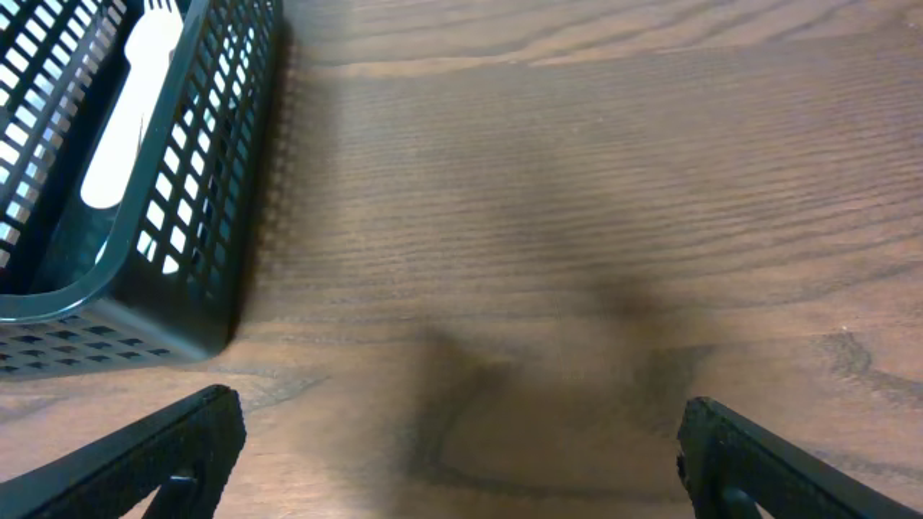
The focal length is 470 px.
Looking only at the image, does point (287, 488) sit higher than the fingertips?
No

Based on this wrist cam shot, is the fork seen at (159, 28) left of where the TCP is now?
Yes

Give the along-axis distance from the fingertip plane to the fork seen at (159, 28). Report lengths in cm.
27.4 cm

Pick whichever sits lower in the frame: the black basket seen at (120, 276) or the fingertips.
The fingertips

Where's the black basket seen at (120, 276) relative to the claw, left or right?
Left

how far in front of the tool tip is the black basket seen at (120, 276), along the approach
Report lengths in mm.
50 mm

